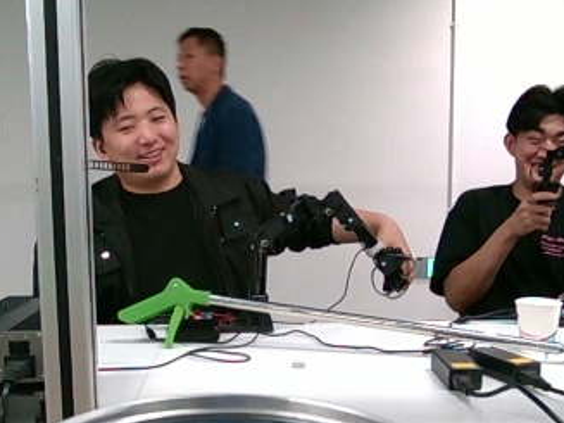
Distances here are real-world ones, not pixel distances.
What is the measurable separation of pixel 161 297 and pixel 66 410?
0.570m

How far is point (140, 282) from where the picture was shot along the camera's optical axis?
1.453m

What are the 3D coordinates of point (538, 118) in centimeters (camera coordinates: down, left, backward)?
(-21.0, -58.8, -156.0)

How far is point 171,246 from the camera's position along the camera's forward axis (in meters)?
1.487

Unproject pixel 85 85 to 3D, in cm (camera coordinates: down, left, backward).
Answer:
(-10.2, 16.1, -56.0)

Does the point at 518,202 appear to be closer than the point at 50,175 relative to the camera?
No

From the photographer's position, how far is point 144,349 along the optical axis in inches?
43.10

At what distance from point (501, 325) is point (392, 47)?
8.315 feet

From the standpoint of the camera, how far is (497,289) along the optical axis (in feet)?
5.096

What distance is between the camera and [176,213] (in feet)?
4.988

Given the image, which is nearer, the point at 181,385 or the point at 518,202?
the point at 181,385

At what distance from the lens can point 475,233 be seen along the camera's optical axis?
5.417ft

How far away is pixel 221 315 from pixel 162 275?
301 millimetres

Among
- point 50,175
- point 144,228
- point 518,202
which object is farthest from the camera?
point 518,202

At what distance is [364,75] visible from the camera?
3542mm

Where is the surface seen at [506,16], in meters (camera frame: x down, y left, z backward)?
(-0.994, -1.155, -3.559)

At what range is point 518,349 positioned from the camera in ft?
3.344

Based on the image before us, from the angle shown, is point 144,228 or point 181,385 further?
point 144,228

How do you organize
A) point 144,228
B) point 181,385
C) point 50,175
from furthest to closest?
1. point 144,228
2. point 181,385
3. point 50,175

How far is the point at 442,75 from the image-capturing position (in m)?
3.571

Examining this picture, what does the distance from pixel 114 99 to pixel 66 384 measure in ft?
3.112

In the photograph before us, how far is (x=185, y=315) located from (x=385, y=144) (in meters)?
2.572

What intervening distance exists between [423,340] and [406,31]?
269.0 cm
